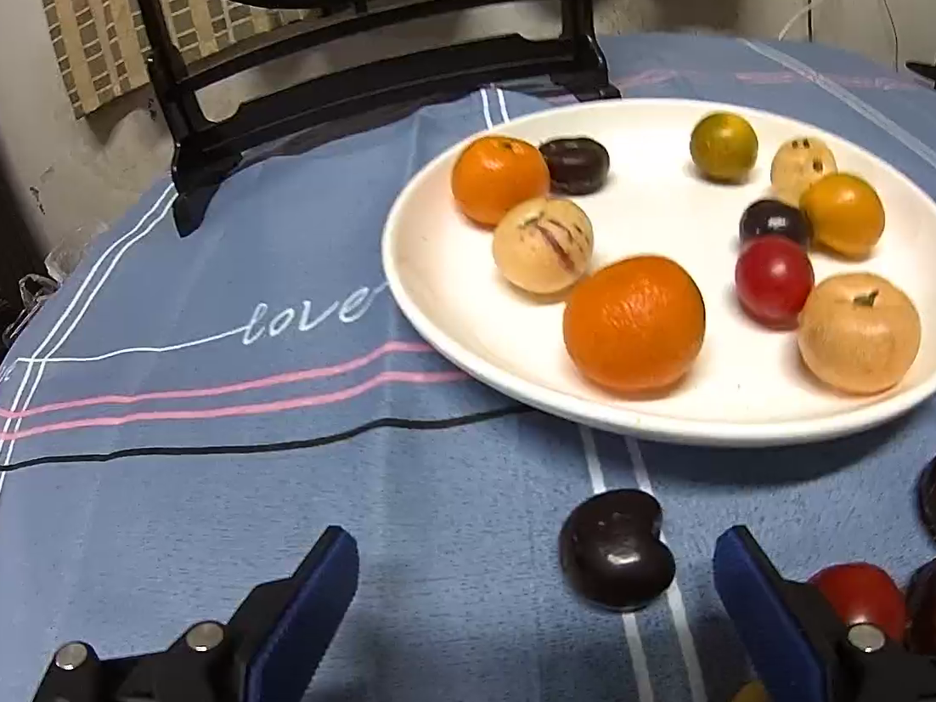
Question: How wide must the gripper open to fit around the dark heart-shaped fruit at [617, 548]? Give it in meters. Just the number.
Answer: 0.025

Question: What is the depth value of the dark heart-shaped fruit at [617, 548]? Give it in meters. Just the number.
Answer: 0.119

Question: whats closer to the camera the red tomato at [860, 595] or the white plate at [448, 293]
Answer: red tomato

